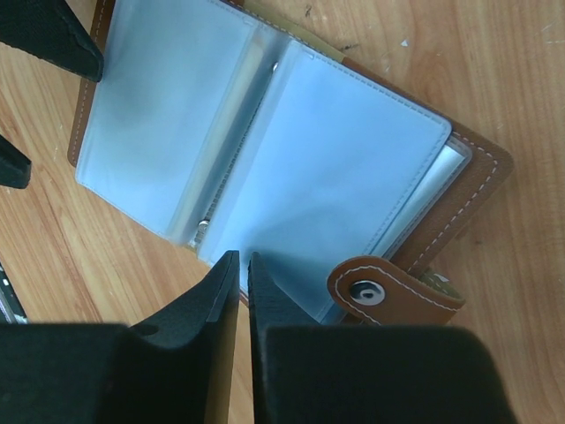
I'm checking: the spot at pixel 518,287 further than 20 cm from the camera? (Y/N)
N.
How much farther into the scene does the spot at pixel 12,68 lie than the spot at pixel 311,107? Round it.
5 cm.
Of the spot at pixel 187,158 and the spot at pixel 278,311, which sits deeper in the scene?
The spot at pixel 187,158.
i need the depth for the spot at pixel 433,71
Round it.
12 cm.
How far off is the spot at pixel 308,153 from whoever took this picture? Round it.
13 cm.
